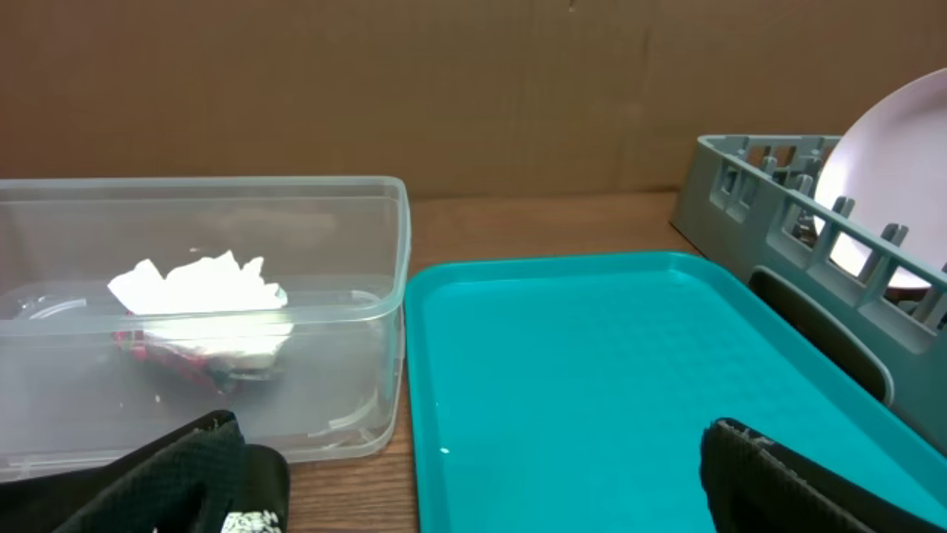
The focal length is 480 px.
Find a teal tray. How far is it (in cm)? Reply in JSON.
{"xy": [583, 356], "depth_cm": 36.3}
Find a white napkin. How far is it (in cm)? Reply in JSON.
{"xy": [209, 286], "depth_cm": 32.7}
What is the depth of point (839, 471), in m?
0.28
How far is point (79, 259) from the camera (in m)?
0.38
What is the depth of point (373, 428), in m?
0.28
